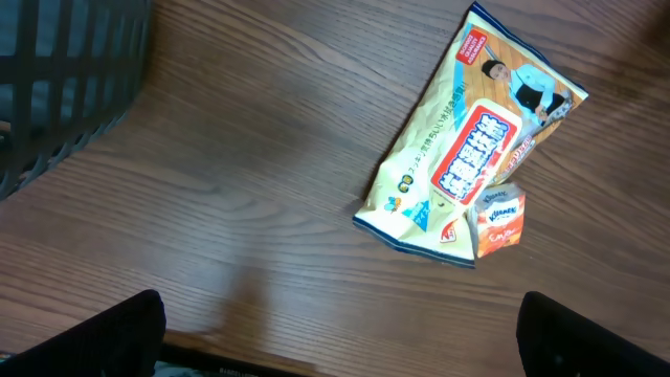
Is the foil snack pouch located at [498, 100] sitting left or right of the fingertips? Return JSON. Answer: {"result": "right"}
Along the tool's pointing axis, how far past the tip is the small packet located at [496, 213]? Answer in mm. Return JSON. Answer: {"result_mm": 228}
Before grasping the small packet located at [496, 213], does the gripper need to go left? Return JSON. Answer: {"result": false}
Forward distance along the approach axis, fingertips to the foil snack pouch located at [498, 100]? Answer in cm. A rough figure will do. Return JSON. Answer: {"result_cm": 26}
